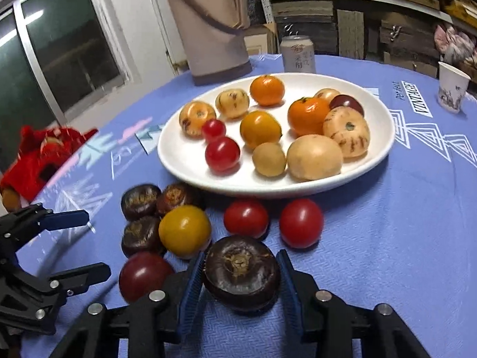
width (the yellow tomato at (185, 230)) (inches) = 1.4
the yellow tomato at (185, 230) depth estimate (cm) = 13.1
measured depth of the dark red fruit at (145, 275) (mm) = 111
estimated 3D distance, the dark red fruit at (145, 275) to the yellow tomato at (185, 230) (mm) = 39
